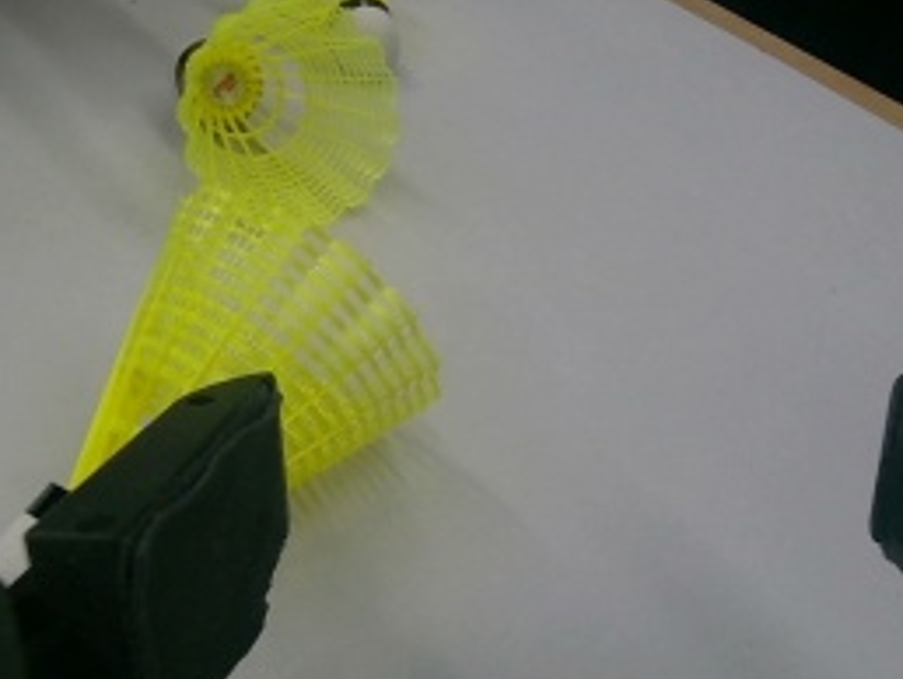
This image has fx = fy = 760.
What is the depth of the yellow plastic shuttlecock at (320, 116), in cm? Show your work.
True size ~ 6.3 cm
Endpoints: (189, 55), (392, 150)
Size in pixels = sqrt((392 - 189)**2 + (150 - 55)**2) = 224 px
Depth = focal length * true size / size in pixels = 760 * 6.3 / 224 = 21.4 cm
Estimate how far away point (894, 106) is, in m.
0.469
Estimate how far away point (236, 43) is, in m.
0.217
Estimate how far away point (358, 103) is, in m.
0.232
